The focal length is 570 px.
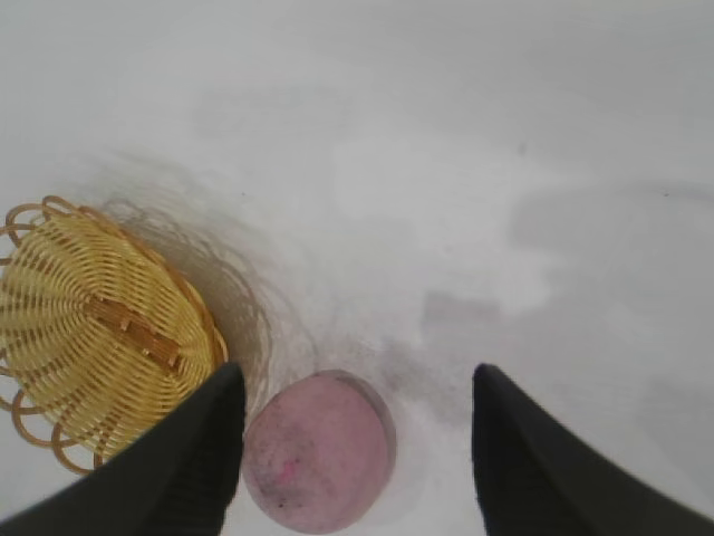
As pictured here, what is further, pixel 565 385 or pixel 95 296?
pixel 95 296

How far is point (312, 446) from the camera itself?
0.22 metres

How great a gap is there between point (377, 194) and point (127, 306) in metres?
0.15

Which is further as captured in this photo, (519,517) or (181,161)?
(181,161)

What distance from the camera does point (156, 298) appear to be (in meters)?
0.30

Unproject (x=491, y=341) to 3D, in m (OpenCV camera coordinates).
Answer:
(0.054, 0.035, 0.238)

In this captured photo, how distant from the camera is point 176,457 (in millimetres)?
84

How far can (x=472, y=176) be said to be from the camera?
246 millimetres

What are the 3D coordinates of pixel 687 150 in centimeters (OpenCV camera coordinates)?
(12.2, -4.0, 21.5)

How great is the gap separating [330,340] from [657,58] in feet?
0.58

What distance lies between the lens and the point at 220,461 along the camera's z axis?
0.335 ft

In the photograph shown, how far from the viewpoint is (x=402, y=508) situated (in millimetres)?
251

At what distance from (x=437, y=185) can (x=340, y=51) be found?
8.4cm

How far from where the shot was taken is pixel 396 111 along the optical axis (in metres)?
0.26

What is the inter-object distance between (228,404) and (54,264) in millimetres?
258

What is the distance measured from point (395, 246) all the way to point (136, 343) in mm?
151

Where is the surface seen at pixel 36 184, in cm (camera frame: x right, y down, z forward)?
(-19.8, -4.4, 35.4)

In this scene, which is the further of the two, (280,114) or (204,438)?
(280,114)

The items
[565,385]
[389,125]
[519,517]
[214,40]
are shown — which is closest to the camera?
[519,517]

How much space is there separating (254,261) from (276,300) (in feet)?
0.08

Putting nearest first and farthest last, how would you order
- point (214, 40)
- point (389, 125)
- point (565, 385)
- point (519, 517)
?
point (519, 517) → point (565, 385) → point (389, 125) → point (214, 40)

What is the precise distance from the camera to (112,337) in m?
0.31

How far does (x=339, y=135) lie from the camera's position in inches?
10.77
